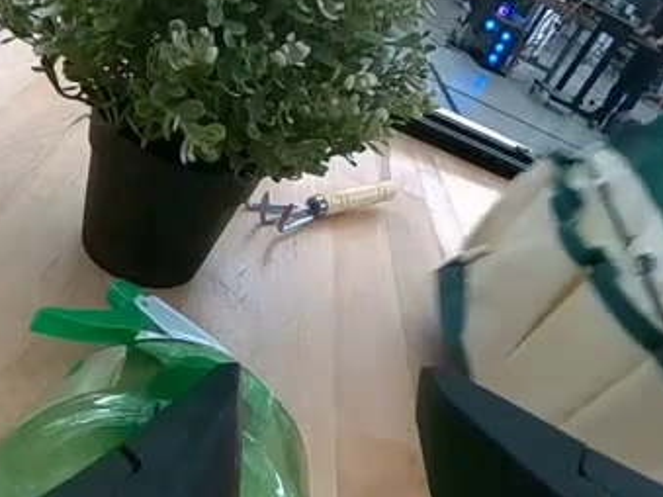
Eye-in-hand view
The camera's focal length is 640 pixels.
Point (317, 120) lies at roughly 9 inches from the camera.
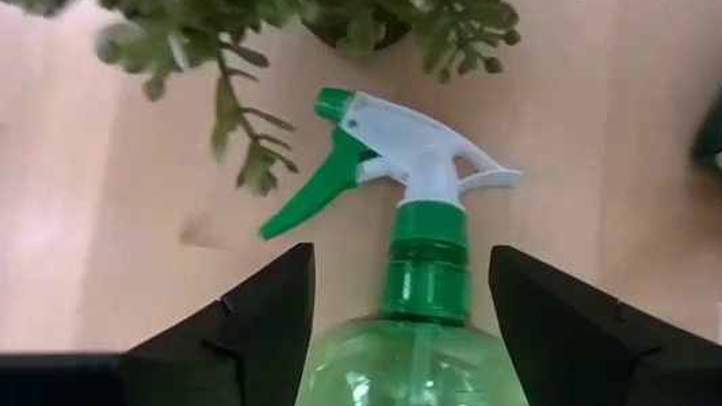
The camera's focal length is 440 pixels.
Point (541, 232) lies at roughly 7 inches from the camera.
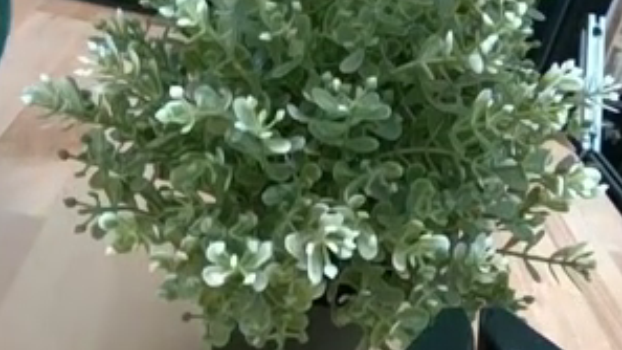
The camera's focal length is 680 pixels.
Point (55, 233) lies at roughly 15 inches from the camera.
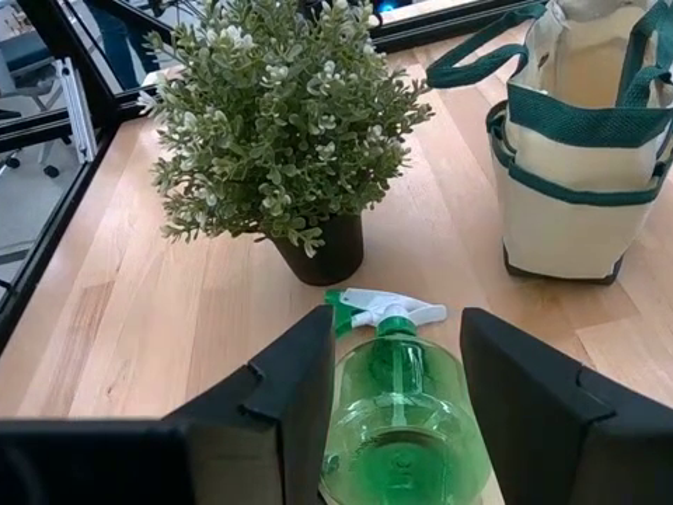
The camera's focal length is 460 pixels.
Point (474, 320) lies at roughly 4 inches from the camera.
